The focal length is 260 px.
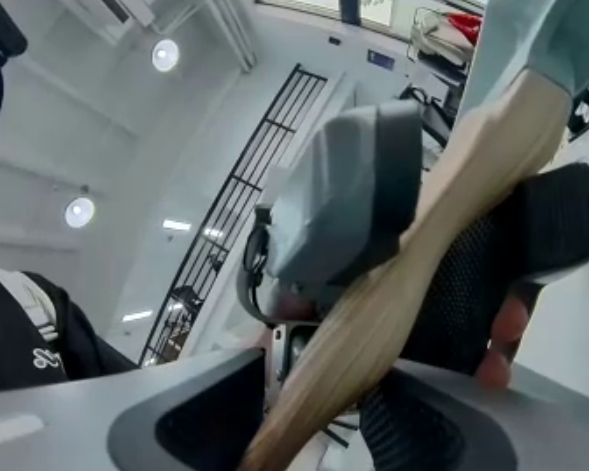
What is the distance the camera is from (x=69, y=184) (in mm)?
4280

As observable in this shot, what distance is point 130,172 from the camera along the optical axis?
5.375 meters

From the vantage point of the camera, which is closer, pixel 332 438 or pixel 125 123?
pixel 332 438

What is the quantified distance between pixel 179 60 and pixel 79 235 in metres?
4.321

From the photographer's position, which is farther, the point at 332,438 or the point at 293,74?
the point at 293,74

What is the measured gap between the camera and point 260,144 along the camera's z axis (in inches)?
194.39

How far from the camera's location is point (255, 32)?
14.197 ft

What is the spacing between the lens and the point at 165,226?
653.9 centimetres

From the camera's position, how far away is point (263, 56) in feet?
16.348

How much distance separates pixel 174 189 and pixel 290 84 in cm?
331.8

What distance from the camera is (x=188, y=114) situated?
531.8 centimetres

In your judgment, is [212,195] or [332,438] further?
[212,195]

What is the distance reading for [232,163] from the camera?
16.978 ft

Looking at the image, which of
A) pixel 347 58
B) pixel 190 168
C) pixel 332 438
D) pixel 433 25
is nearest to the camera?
pixel 332 438

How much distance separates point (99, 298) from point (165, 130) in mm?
4581

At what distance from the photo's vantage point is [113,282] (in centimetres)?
620.2

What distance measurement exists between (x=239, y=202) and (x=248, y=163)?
76.5 centimetres

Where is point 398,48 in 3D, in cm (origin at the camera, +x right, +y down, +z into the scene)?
(152.0, -279.1, 323.1)

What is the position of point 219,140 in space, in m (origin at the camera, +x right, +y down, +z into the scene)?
(-1.567, -1.956, 5.241)

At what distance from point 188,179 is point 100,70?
2.698 m

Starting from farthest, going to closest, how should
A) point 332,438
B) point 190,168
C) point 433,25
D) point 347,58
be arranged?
point 190,168
point 347,58
point 433,25
point 332,438

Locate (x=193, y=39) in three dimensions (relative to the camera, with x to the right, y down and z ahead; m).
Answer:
(-2.172, -4.067, 4.594)

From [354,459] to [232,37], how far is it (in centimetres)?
593.5
